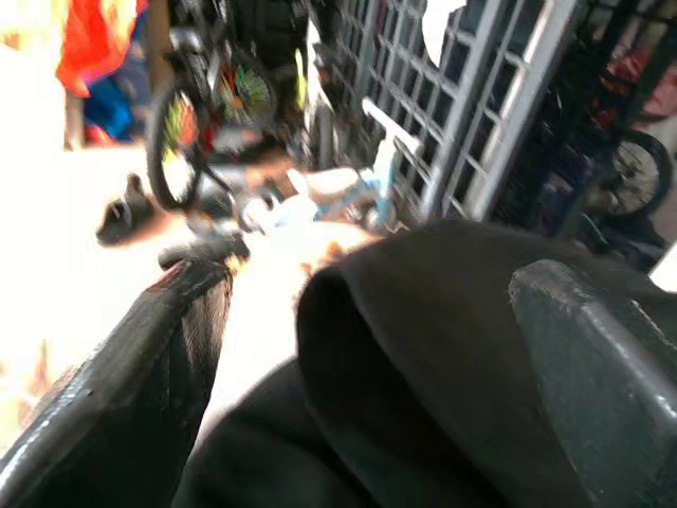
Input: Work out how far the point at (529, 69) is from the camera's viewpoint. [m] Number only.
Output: 0.922
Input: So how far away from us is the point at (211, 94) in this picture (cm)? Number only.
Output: 138.2
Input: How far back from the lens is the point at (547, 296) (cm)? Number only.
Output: 8.4
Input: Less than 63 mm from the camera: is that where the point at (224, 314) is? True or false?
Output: false
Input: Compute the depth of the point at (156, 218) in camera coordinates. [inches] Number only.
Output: 48.3
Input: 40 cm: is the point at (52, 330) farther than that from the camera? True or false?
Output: true
